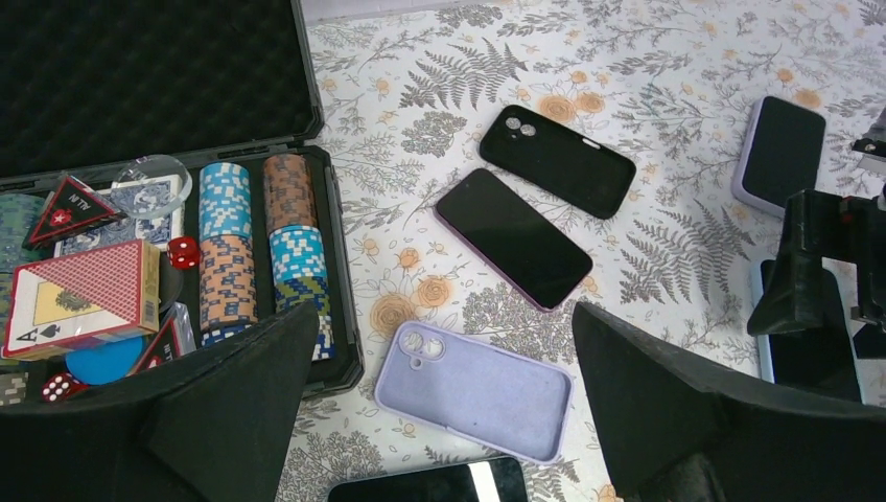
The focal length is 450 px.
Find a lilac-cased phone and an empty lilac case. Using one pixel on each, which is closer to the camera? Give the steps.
Lilac-cased phone: pixel (782, 152), depth ≈ 46.8 cm
Empty lilac case: pixel (475, 389), depth ≈ 36.3 cm
Compare the depths: 36.3 < 46.8
Answer: empty lilac case
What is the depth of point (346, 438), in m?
0.347
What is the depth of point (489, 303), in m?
0.397
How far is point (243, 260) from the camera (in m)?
0.335
